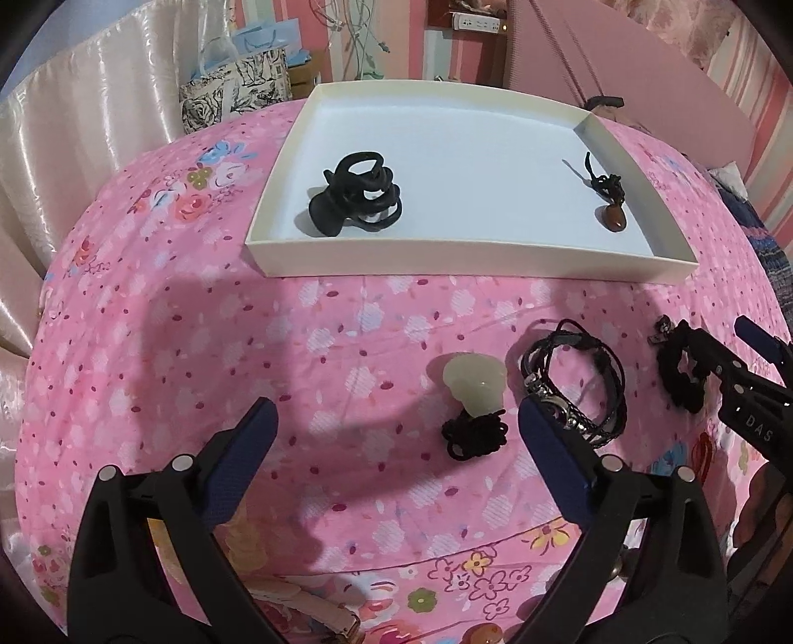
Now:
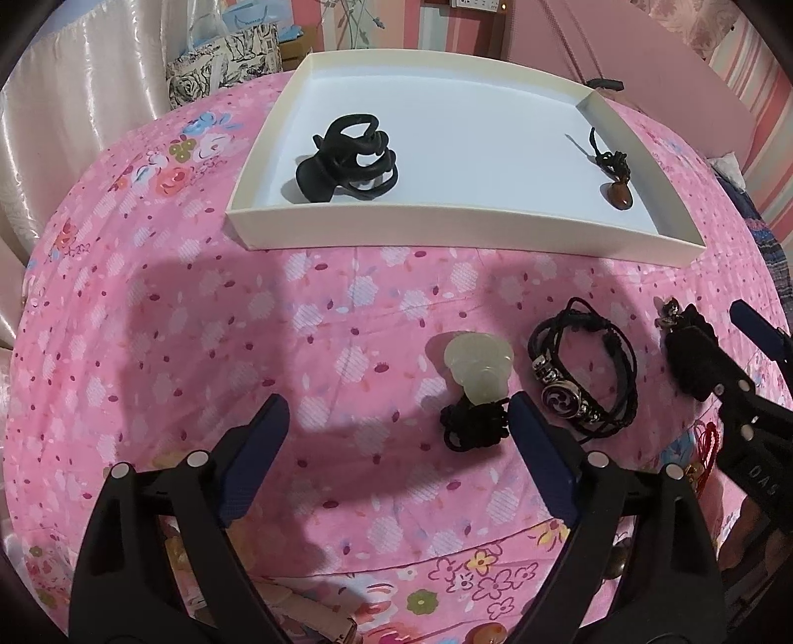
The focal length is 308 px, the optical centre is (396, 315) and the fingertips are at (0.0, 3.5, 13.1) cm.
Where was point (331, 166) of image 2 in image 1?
[340, 201]
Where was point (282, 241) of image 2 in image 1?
[297, 270]
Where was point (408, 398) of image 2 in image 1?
[410, 412]
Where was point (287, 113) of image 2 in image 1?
[299, 144]
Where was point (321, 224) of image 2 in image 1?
[332, 255]
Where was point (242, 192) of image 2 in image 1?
[259, 224]
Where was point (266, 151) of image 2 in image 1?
[281, 185]
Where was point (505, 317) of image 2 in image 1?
[500, 339]
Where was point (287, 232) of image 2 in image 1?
[301, 262]
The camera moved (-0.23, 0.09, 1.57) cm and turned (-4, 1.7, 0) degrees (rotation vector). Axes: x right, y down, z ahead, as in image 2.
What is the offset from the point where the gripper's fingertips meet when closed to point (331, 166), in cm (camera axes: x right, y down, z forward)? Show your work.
Same point in image 1: (340, 201)
Lens distortion: too large to triangulate
Estimated depth ≈ 14.5 cm
Right of the camera ≈ -3.4 cm
Down from the camera ≈ -7.8 cm
From the fingertips = (right, down, depth) - fingertips = (-3.4, -7.8, 14.5) - (0.0, 3.5, 13.1) = (-3.4, -11.3, 1.4) cm
Between the fingers? no
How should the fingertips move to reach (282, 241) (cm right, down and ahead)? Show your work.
Same point in image 1: (297, 270)
Lens distortion: small
Without the rotation = (297, 270) rotated by (4, -1.7, 0) degrees = (285, 247)
Parallax in y = 247 - 241 = 6 px, too small to triangulate
Estimated depth ≈ 14.9 cm
Right of the camera ≈ -5.9 cm
Down from the camera ≈ -3.8 cm
From the fingertips = (right, down, depth) - fingertips = (-5.9, -3.8, 14.9) - (0.0, 3.5, 13.1) = (-5.9, -7.3, 1.8) cm
Between the fingers? no
